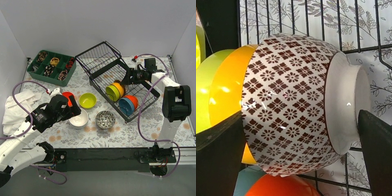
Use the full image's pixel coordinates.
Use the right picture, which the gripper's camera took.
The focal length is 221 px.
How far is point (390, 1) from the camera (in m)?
0.200
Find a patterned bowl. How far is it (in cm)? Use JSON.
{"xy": [289, 107], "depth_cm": 12.9}
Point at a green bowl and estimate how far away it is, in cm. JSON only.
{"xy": [199, 96], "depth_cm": 17.7}
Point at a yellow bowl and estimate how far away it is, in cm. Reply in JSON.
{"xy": [229, 91], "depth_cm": 15.7}
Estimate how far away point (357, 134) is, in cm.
14.3
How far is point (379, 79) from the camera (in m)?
0.209
